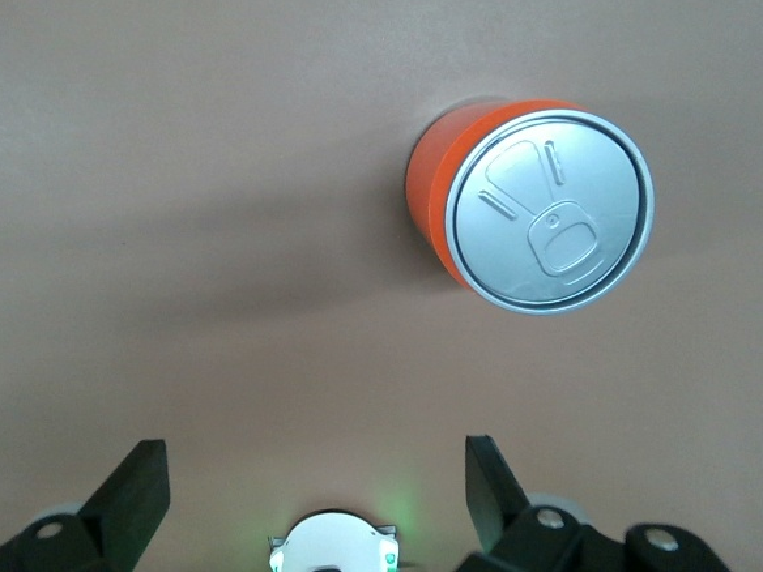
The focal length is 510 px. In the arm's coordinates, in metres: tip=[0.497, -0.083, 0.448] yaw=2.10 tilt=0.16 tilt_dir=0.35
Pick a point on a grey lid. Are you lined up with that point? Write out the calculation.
Grey lid: at (549, 206)
Spot straight below the gripper: (348, 208)
Gap right in the picture ≈ 0.162 m
Gap up in the picture ≈ 0.034 m
Picture right, in the arm's axes = (cos(yaw), sin(yaw)) = (cos(2.10), sin(2.10)) = (-0.505, 0.863)
Picture up, in the arm's axes = (-sin(yaw), cos(yaw)) = (-0.863, -0.505)
Move = gap right · picture right + gap up · picture up = 0.162 · (-0.505, 0.863) + 0.034 · (-0.863, -0.505) = (-0.111, 0.123) m
New position = tip + move = (0.497, -0.083) + (-0.111, 0.123) = (0.386, 0.040) m
Distance to move = √((-0.111)² + 0.123²) = 0.166 m
Lined up (within 0.02 m)? 0.166 ≥ 0.02, so no
